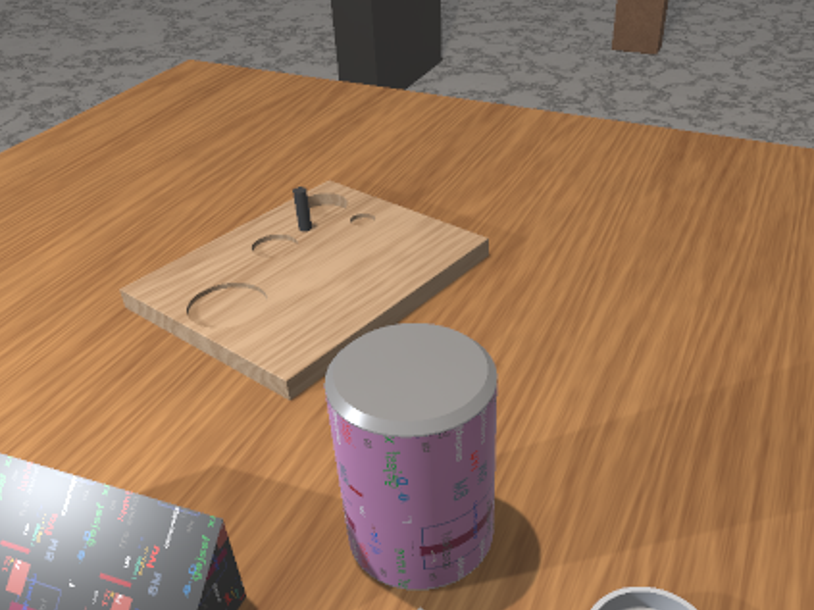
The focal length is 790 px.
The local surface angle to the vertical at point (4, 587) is 49 degrees.
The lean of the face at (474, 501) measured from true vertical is 0 degrees.
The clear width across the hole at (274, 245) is 3 centimetres.
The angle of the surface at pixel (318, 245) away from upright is 90 degrees.
